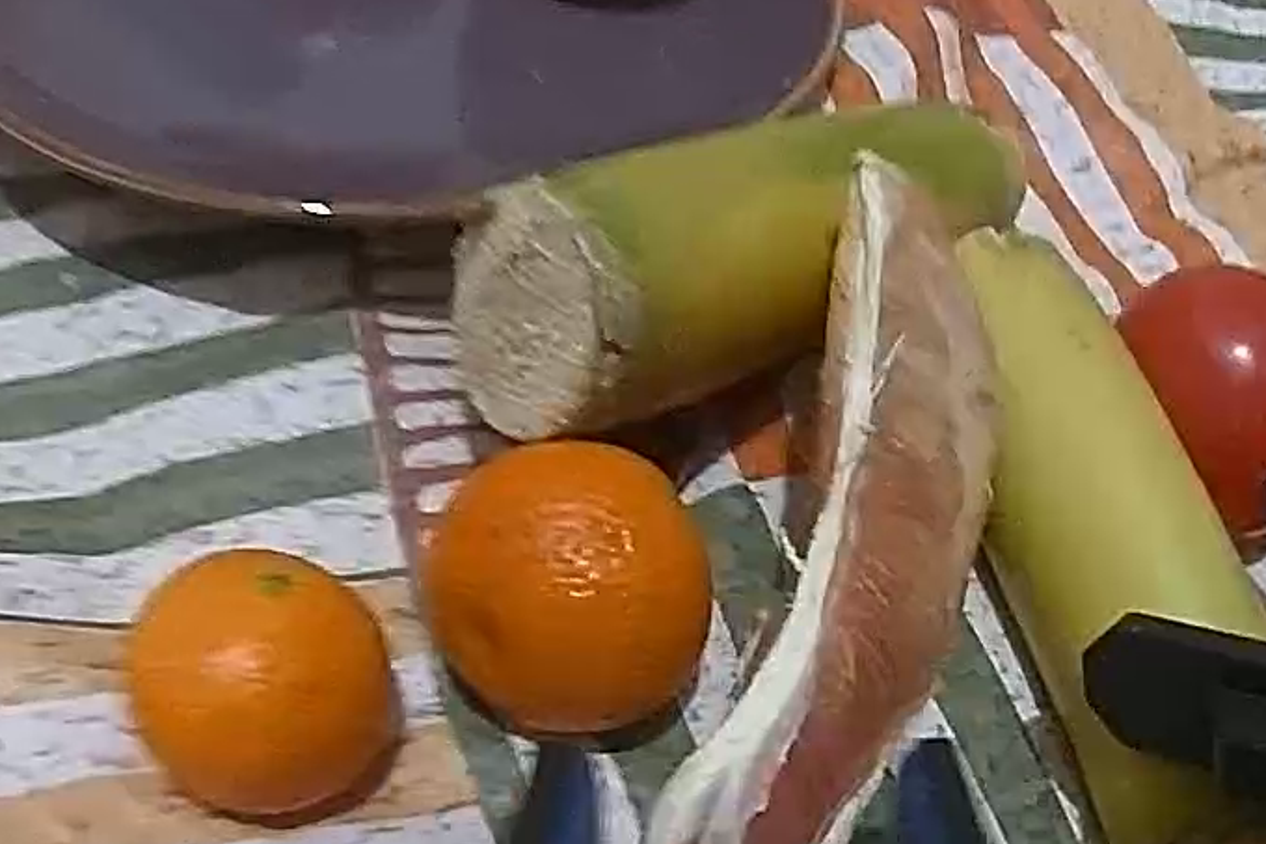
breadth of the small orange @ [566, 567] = 0.035 meters
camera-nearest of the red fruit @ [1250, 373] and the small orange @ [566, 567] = the small orange
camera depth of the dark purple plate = 0.197 meters
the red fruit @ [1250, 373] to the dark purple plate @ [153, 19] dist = 0.220 meters
